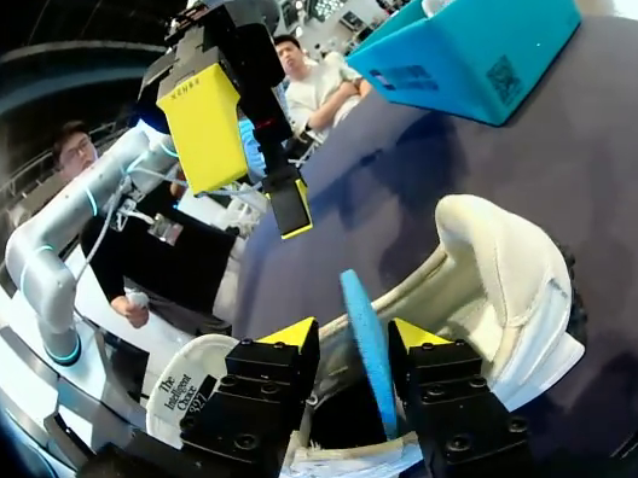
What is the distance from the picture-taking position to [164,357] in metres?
2.209

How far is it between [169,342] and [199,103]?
126.03 inches

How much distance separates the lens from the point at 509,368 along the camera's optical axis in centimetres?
6.3

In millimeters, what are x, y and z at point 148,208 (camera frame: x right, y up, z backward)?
(-638, 102, -781)

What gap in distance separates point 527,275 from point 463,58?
0.720 feet

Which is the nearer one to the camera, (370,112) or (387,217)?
(387,217)

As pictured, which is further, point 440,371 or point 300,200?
point 300,200

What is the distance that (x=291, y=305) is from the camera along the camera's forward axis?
1.308 feet

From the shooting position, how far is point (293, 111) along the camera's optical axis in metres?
1.386

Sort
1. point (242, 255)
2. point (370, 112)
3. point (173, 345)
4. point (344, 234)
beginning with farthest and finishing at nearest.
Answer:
1. point (173, 345)
2. point (242, 255)
3. point (370, 112)
4. point (344, 234)

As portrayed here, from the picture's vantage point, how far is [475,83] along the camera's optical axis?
18.1cm

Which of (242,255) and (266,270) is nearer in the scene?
(266,270)

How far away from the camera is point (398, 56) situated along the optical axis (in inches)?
9.92

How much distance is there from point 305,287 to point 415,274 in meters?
0.287

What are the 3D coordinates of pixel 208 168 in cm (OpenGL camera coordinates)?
(-3.6, 2.2, -7.4)

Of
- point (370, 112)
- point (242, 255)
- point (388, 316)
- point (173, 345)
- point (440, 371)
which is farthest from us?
point (173, 345)

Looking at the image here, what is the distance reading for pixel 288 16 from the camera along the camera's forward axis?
5172 mm

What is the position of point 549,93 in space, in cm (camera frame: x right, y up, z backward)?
(24.3, 15.8, -15.4)

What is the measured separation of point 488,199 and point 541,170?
5.9 centimetres

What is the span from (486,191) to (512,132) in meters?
0.080

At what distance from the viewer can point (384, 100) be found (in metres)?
0.532

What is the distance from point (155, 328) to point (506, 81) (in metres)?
3.368

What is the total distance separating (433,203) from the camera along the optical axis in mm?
249
